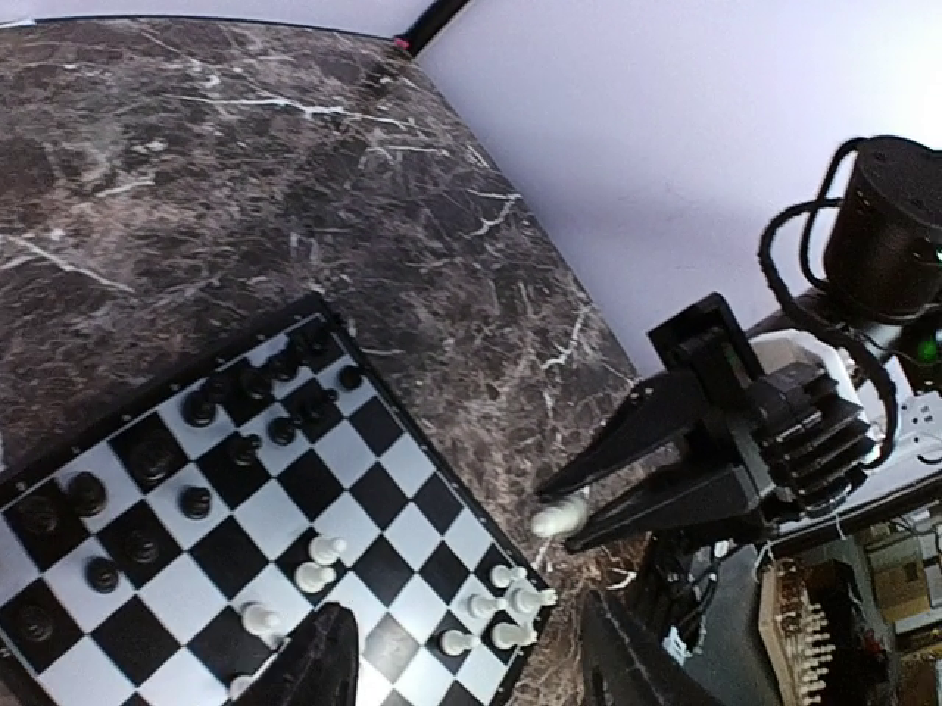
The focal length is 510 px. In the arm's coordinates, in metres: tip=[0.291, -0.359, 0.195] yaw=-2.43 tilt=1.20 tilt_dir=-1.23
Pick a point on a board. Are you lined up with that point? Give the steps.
Board: at (162, 640)
Spot straight below the gripper: (228, 633)
Offset right in the picture ≈ -0.030 m
Offset up in the picture ≈ -0.010 m
Picture right, in the arm's axes = (cos(yaw), sin(yaw)) = (cos(-2.43), sin(-2.43)) = (-0.757, -0.653)
Picture up, in the arm's axes = (-sin(yaw), cos(yaw)) = (0.653, -0.757)
Move = offset right · picture right + offset up · picture up = -0.030 · (-0.757, -0.653) + (-0.010) · (0.653, -0.757) = (0.016, 0.027) m
Goal = tip + move = (0.291, -0.359) + (0.016, 0.027) = (0.307, -0.332) m
Distance to move = √(0.016² + 0.027²) = 0.031 m
Lined up (within 0.02 m)? 0.031 ≥ 0.02, so no
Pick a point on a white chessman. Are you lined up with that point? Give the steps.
White chessman: at (508, 636)
Spot straight below the gripper: (228, 633)
Offset right in the picture ≈ 0.171 m
Offset up in the picture ≈ 0.014 m
Picture right, in the arm's axes = (cos(yaw), sin(yaw)) = (cos(-2.43), sin(-2.43)) = (-0.757, -0.653)
Picture up, in the arm's axes = (-sin(yaw), cos(yaw)) = (0.653, -0.757)
Move = offset right · picture right + offset up · picture up = 0.171 · (-0.757, -0.653) + 0.014 · (0.653, -0.757) = (-0.120, -0.122) m
Goal = tip + move = (0.291, -0.359) + (-0.120, -0.122) = (0.171, -0.481) m
Distance to move = √((-0.120)² + (-0.122)²) = 0.171 m
Lined up (within 0.02 m)? 0.171 ≥ 0.02, so no
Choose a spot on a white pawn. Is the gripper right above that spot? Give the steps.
White pawn: at (457, 643)
Spot straight below the gripper: (228, 633)
Offset right in the picture ≈ 0.134 m
Offset up in the picture ≈ 0.008 m
Picture right, in the arm's axes = (cos(yaw), sin(yaw)) = (cos(-2.43), sin(-2.43)) = (-0.757, -0.653)
Picture up, in the arm's axes = (-sin(yaw), cos(yaw)) = (0.653, -0.757)
Move = offset right · picture right + offset up · picture up = 0.134 · (-0.757, -0.653) + 0.008 · (0.653, -0.757) = (-0.096, -0.094) m
Goal = tip + move = (0.291, -0.359) + (-0.096, -0.094) = (0.195, -0.453) m
Distance to move = √((-0.096)² + (-0.094)²) = 0.134 m
Lined up (within 0.02 m)? 0.134 ≥ 0.02, so no
